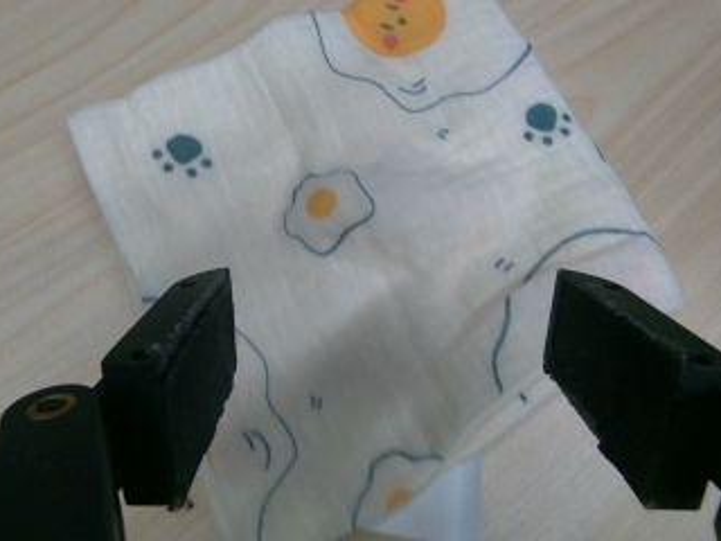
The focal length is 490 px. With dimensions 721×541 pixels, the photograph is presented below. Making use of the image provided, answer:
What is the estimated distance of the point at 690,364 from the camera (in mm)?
67

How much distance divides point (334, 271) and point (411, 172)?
0.041 metres

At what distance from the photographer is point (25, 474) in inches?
2.05

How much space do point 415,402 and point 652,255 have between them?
0.087 metres

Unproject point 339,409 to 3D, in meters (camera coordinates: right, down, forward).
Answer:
(-0.006, 0.041, 0.146)

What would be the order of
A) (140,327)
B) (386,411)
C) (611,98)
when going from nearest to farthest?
(140,327)
(386,411)
(611,98)

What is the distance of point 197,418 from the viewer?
7.9 cm

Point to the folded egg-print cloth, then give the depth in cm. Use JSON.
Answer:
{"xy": [368, 226], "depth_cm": 15.5}

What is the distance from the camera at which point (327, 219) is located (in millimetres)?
154

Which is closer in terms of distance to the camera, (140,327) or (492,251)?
(140,327)

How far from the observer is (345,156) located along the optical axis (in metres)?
0.160

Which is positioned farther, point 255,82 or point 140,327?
point 255,82

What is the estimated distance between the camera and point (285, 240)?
0.155m

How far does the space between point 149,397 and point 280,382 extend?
0.083 metres

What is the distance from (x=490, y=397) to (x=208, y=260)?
9.6cm

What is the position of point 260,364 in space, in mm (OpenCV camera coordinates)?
(-30, 28, 148)

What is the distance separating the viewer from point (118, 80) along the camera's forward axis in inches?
6.78

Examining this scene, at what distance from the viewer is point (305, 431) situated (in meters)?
0.145
